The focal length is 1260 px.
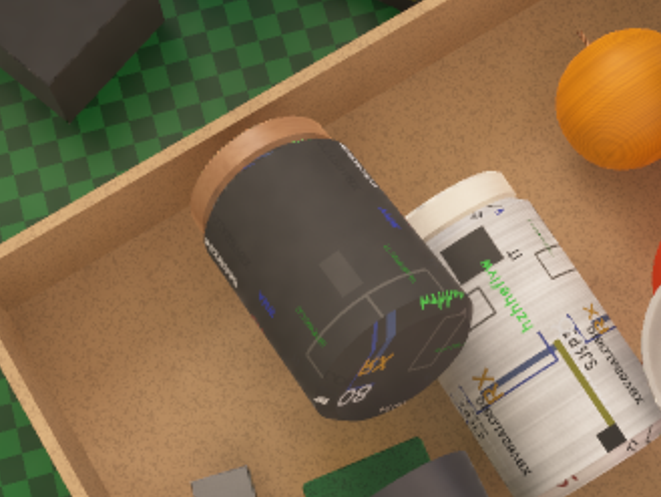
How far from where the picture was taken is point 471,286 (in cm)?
53.6

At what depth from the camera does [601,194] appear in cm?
62.8

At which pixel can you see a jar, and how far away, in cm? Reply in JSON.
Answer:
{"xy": [533, 347], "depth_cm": 52.8}

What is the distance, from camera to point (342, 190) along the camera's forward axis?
1.664 ft

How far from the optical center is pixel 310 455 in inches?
23.38

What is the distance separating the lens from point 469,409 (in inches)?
21.56

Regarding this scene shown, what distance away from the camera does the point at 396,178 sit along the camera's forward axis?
0.63 meters

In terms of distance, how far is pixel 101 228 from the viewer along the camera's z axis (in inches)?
22.92

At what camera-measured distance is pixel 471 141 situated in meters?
0.63
